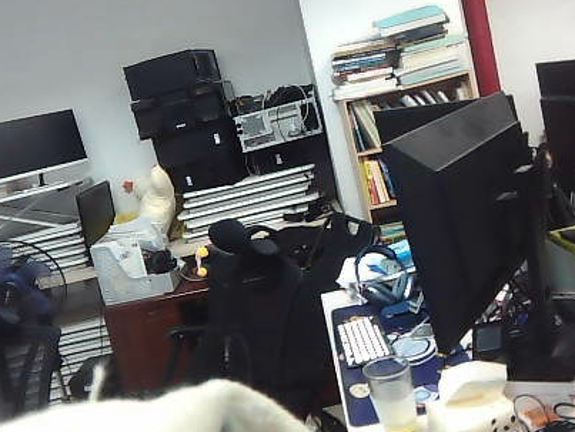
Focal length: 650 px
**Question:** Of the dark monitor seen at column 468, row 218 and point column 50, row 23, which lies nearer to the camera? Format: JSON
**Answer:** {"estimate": "dark monitor seen at column 468, row 218"}

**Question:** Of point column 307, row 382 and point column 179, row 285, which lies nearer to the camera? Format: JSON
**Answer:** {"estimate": "point column 307, row 382"}

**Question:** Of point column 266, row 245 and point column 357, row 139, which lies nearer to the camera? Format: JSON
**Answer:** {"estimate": "point column 266, row 245"}

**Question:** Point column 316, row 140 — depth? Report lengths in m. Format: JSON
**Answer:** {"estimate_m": 3.60}

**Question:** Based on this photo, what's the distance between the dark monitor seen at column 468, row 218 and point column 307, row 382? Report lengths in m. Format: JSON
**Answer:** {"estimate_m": 1.23}

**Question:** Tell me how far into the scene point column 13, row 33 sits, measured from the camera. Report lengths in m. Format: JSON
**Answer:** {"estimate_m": 3.66}

